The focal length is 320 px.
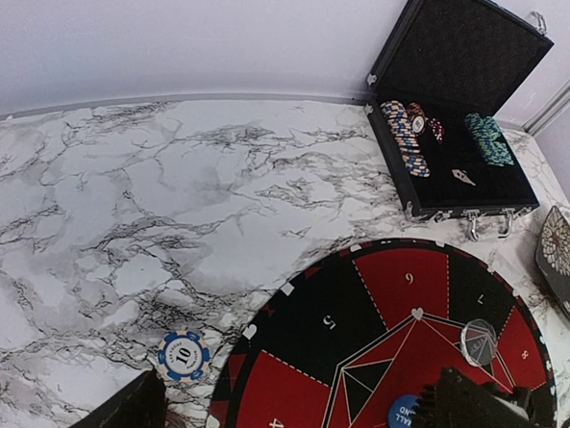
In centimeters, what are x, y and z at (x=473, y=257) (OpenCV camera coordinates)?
(26.2, 5.9, 39.7)

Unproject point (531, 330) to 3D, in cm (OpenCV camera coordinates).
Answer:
(35.9, 16.8, 35.8)

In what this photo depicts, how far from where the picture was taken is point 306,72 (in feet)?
1.475

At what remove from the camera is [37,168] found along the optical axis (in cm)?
32.3

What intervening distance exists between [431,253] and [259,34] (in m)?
0.358

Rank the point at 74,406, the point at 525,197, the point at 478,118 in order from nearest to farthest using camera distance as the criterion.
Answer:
the point at 74,406 → the point at 525,197 → the point at 478,118

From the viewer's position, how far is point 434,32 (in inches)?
14.60

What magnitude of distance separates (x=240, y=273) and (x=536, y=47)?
0.590 meters

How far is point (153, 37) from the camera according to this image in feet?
1.128

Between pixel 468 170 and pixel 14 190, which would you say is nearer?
pixel 14 190

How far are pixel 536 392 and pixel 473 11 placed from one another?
544mm

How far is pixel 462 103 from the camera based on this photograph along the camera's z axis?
50.5cm

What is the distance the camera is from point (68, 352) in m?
0.244

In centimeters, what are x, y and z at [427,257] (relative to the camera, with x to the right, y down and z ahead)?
(17.9, 5.4, 37.9)

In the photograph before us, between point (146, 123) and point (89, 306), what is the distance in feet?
0.783

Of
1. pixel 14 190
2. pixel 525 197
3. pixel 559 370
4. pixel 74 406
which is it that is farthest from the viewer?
pixel 525 197

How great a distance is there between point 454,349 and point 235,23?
1.564 ft

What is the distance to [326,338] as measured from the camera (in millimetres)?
305

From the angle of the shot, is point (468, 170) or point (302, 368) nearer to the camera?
point (302, 368)

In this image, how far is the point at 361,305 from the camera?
0.331 metres

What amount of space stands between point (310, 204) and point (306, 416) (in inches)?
9.20

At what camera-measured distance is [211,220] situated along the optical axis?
344 mm

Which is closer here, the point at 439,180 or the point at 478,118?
the point at 439,180
